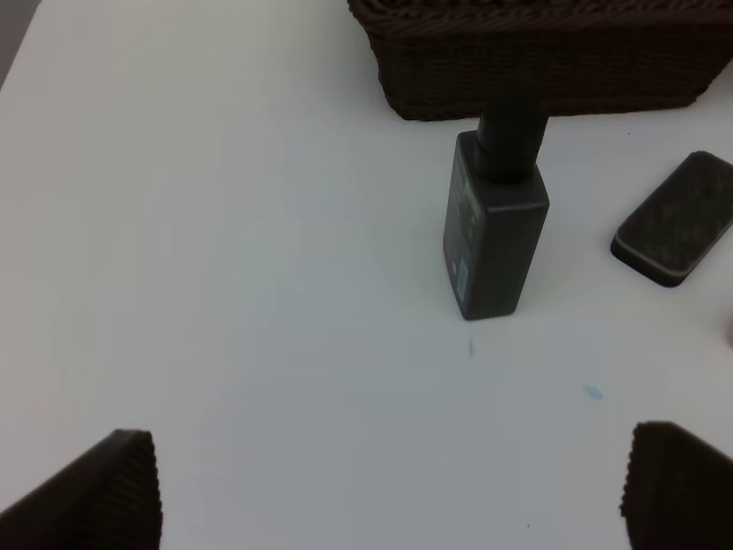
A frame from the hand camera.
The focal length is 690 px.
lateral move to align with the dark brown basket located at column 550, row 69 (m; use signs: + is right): 0.119
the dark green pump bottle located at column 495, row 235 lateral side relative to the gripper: right
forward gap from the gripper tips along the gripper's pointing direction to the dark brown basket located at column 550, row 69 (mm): 390
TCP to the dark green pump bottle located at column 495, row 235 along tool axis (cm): 22.7
